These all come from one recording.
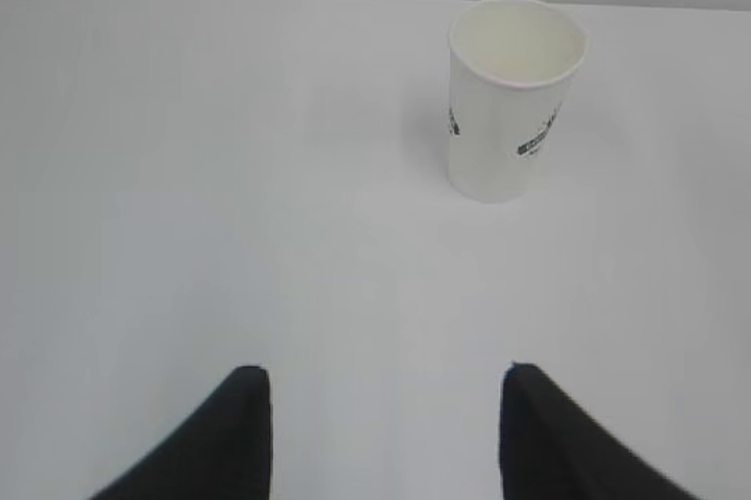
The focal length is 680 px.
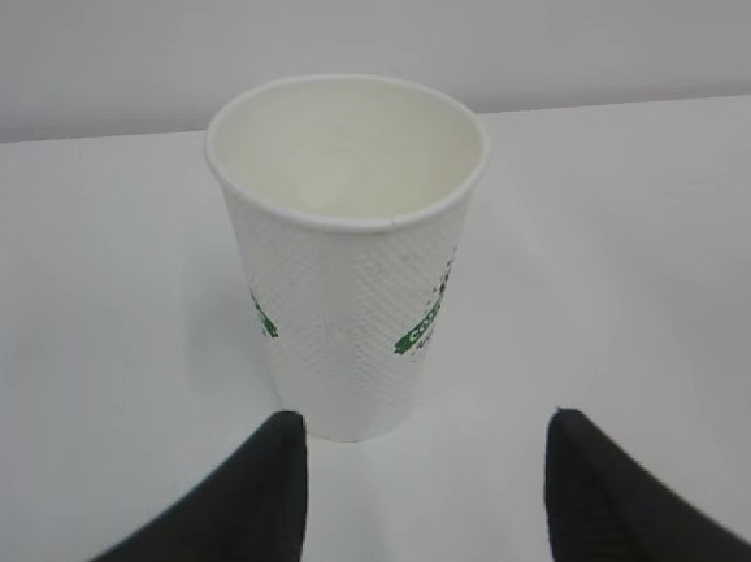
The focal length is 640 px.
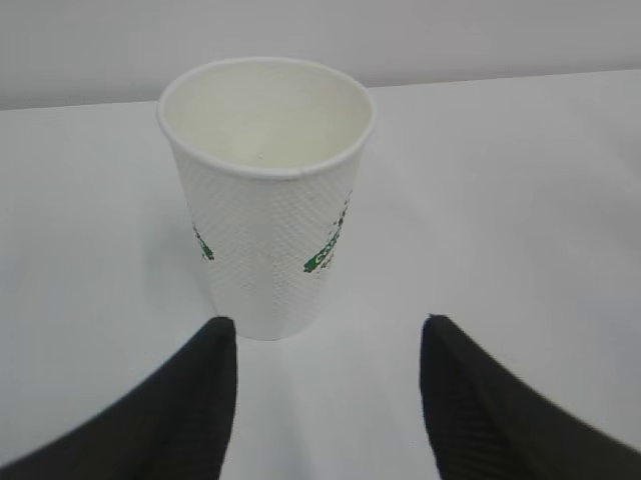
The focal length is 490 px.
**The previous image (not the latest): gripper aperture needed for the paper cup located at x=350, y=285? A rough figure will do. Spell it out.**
Three inches.

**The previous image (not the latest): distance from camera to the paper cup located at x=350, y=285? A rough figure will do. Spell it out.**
Seven inches.

